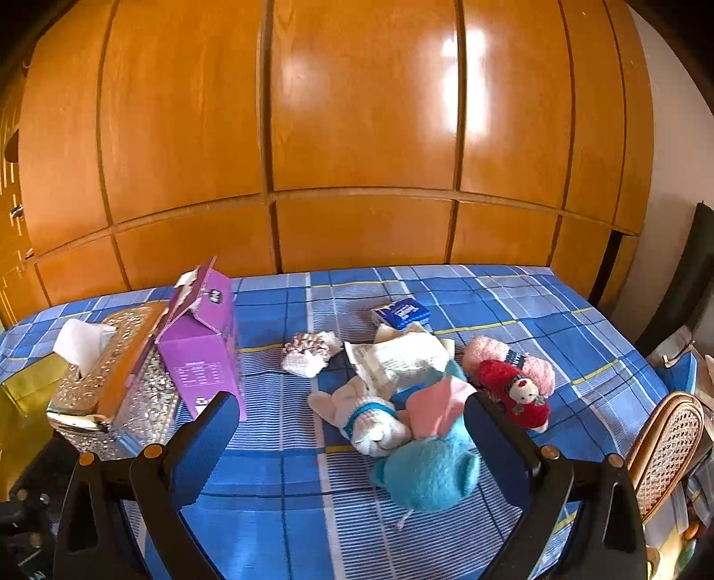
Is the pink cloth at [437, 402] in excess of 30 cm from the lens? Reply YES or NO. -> NO
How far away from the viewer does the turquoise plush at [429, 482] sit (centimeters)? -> Around 15.5 cm.
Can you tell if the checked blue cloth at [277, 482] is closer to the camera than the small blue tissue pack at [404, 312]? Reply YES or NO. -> YES
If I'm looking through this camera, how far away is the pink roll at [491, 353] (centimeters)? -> Close to 30.1 cm.
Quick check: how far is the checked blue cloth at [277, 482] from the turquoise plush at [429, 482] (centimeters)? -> Looks like 13.3 cm.
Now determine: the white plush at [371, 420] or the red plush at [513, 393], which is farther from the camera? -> Farther: the red plush
